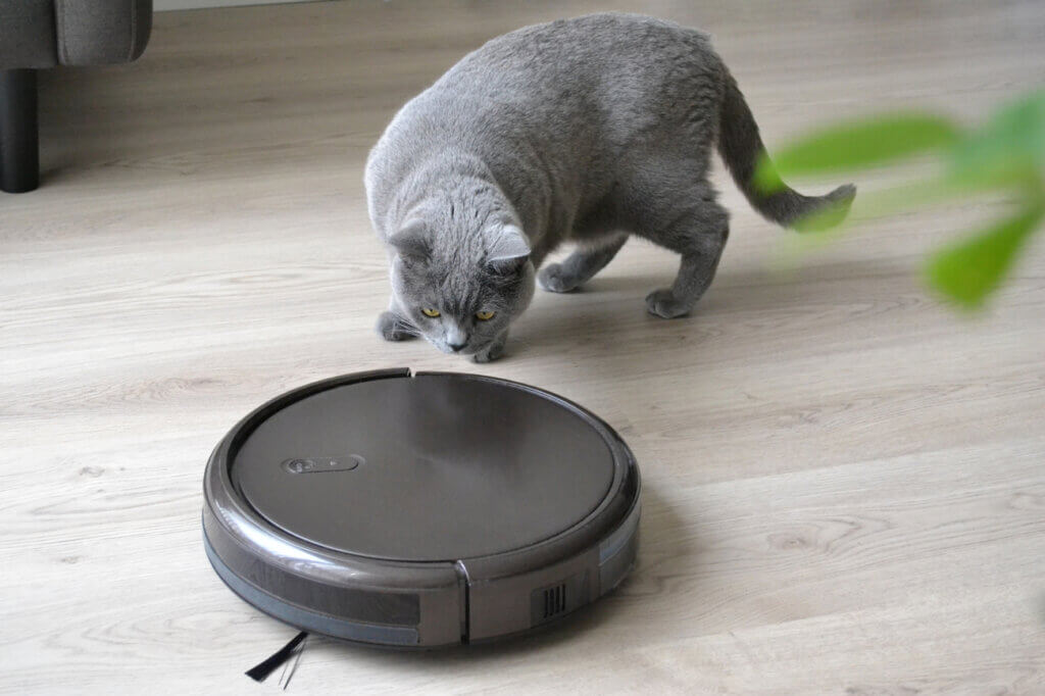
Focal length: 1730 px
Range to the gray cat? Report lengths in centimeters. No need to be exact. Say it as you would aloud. One hundred fifty-three centimetres.
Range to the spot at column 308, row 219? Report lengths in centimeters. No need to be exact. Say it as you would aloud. One hundred eighty-three centimetres.
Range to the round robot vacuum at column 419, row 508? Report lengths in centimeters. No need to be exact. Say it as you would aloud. One hundred twenty-five centimetres.
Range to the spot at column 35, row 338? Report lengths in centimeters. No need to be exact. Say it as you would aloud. One hundred fifty-six centimetres.
